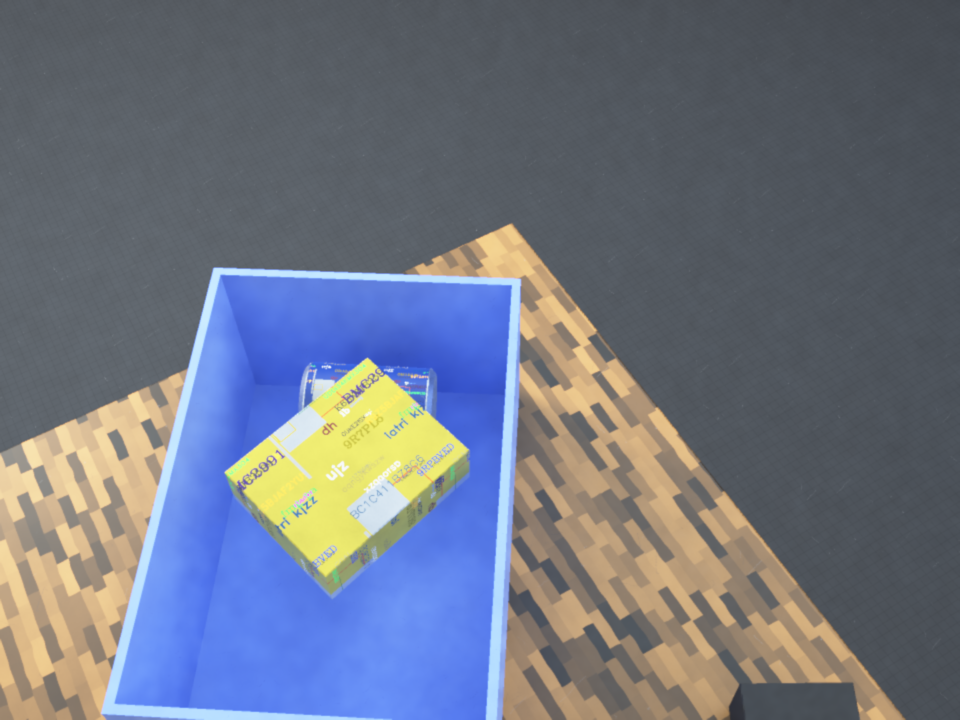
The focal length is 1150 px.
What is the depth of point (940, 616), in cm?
180.6
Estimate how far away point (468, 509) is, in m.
1.024
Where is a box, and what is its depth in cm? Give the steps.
Position in the image: (349, 476)
Endpoints: (274, 539), (421, 408)
Apparent size = sqrt((421 - 274)^2 + (539 - 408)^2) = 197 px
Real size ≈ 14.7 cm
Depth = focal length * real size / apparent size = 1150 * 14.7 / 197 = 85.8 cm
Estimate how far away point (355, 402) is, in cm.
88.7
